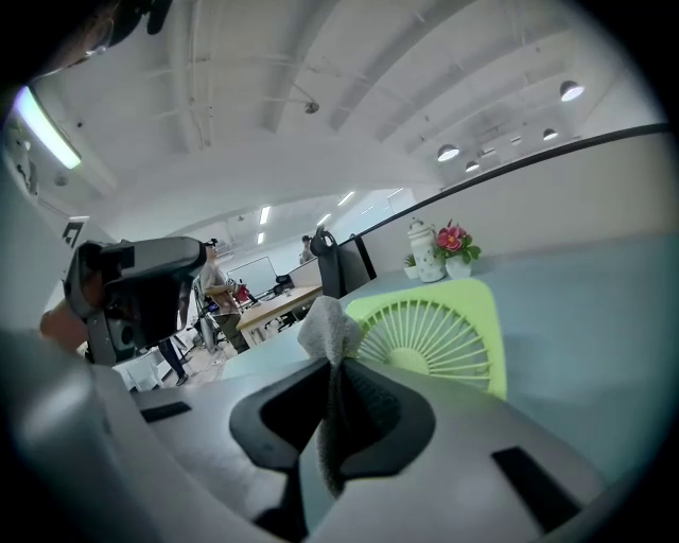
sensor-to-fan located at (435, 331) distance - 10.0 cm
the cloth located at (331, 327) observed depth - 11.1 cm
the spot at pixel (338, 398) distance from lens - 9.2 cm
